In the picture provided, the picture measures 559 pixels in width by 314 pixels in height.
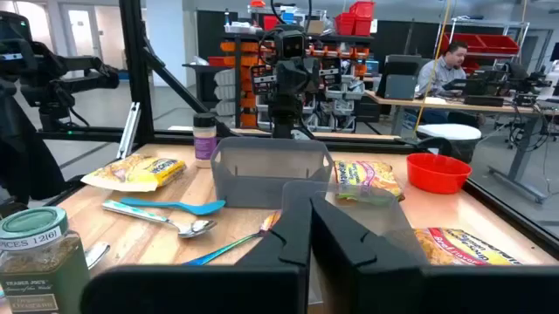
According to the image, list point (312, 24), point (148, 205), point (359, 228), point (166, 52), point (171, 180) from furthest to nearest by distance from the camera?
point (166, 52) → point (312, 24) → point (171, 180) → point (148, 205) → point (359, 228)

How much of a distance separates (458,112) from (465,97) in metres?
0.17

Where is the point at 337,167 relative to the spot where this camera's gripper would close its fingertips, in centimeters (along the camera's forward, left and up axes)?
(45.0, -10.2, 0.3)

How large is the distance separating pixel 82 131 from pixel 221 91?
2.14 metres

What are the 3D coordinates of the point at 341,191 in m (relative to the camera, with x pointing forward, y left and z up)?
(0.365, -0.079, -0.042)

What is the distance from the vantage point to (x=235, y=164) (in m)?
0.57

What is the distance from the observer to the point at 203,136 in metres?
0.58

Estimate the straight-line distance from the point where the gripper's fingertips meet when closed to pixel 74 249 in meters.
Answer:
0.24

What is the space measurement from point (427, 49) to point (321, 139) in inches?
186.65

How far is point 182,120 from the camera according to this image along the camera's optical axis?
13.252 ft

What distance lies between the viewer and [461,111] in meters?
2.23

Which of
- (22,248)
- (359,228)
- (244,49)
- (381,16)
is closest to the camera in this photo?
(359,228)

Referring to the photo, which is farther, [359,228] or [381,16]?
[381,16]

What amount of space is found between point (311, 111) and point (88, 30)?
4.58 m

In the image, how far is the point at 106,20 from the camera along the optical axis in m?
4.67

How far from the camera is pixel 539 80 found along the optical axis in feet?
8.21

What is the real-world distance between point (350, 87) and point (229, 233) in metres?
2.08

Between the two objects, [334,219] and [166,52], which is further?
[166,52]

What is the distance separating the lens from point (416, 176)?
0.55m

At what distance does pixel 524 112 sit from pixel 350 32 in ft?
4.77

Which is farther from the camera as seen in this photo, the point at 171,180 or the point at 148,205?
the point at 171,180

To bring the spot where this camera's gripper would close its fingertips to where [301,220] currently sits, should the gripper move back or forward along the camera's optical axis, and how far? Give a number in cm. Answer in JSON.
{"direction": "back", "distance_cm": 2.7}

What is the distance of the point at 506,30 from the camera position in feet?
14.40

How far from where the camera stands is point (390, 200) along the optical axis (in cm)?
33.6

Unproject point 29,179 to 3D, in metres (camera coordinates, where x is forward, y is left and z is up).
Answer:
(1.026, 0.924, -0.074)

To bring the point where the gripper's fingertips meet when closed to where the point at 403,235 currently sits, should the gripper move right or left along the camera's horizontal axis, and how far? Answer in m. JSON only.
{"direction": "right", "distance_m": 0.118}

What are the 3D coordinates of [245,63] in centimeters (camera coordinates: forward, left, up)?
(266.1, 33.0, 90.5)
